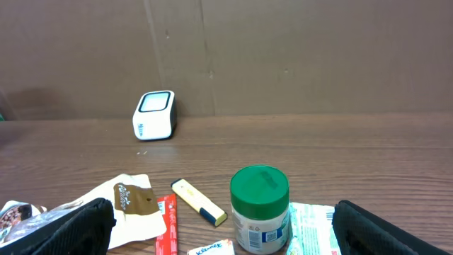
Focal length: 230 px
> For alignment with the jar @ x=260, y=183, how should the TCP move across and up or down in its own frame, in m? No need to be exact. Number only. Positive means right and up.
0.04, -0.09
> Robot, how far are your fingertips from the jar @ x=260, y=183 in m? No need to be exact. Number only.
0.16
